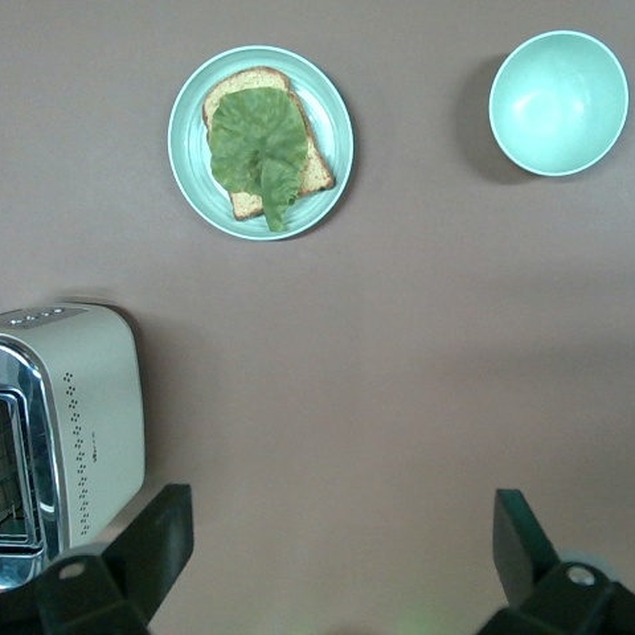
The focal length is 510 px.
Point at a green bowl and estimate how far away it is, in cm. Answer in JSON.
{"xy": [558, 95], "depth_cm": 53.4}
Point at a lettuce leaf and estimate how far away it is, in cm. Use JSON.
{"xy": [258, 135], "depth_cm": 53.3}
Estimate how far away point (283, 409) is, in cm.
62.3
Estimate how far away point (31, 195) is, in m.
0.582
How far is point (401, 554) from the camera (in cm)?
65.5
